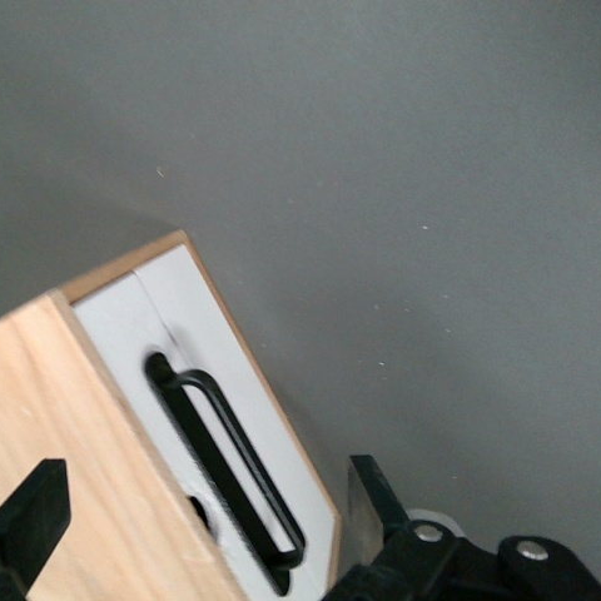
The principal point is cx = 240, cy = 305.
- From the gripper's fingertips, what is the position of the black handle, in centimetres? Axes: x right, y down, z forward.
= (3.7, 12.2, 18.2)
